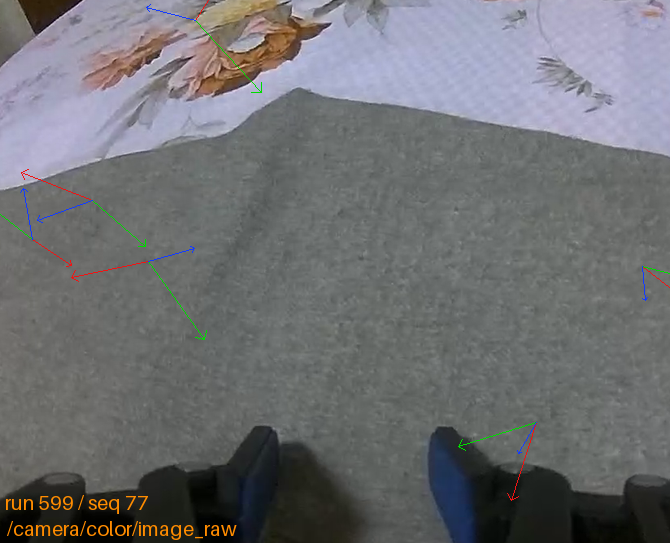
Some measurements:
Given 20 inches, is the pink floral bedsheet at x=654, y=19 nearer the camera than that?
Yes

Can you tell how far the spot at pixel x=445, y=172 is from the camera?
The scene depth at the spot at pixel x=445, y=172 is 9.6 inches.

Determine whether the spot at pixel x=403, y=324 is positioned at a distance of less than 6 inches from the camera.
No

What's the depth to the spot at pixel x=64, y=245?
Seen from the camera, the spot at pixel x=64, y=245 lies at a depth of 12.1 inches.

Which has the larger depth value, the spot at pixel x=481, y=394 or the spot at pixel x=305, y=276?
Between the spot at pixel x=481, y=394 and the spot at pixel x=305, y=276, the one lying at greater depth is the spot at pixel x=305, y=276.

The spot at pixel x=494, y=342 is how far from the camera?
From where the picture was taken, the spot at pixel x=494, y=342 is about 7.4 inches away.

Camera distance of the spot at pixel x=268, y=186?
The depth of the spot at pixel x=268, y=186 is 10.9 inches.

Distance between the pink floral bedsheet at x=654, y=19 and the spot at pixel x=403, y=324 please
The straight-line distance between the pink floral bedsheet at x=654, y=19 and the spot at pixel x=403, y=324 is 11.2 inches.

